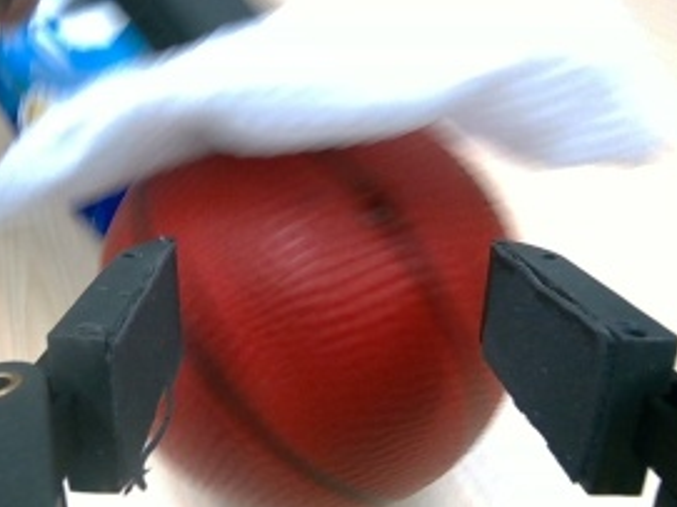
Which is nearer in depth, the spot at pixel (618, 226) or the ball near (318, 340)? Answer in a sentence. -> Measured from the camera, the closer of the spot at pixel (618, 226) and the ball near (318, 340) is the ball near (318, 340).
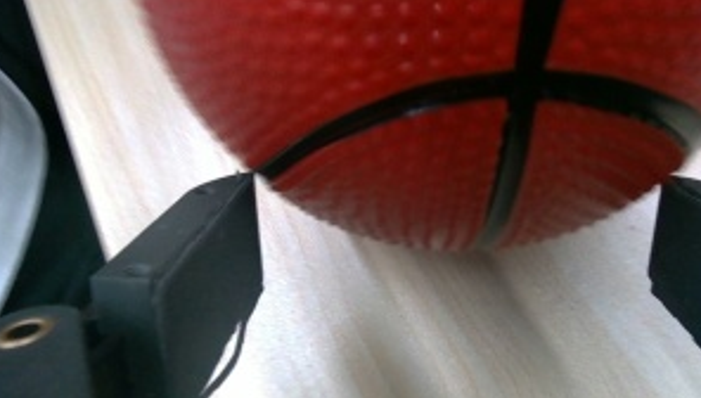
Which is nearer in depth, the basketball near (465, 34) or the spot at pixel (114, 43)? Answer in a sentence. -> Measured from the camera, the closer of the basketball near (465, 34) and the spot at pixel (114, 43) is the basketball near (465, 34).
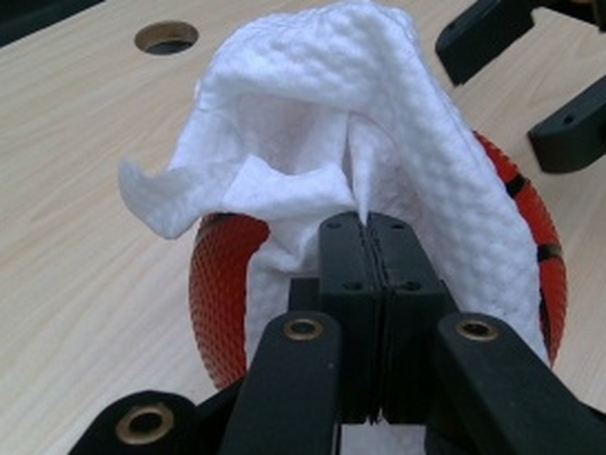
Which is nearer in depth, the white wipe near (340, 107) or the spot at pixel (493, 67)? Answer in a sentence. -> Measured from the camera, the closer of the white wipe near (340, 107) and the spot at pixel (493, 67) is the white wipe near (340, 107).
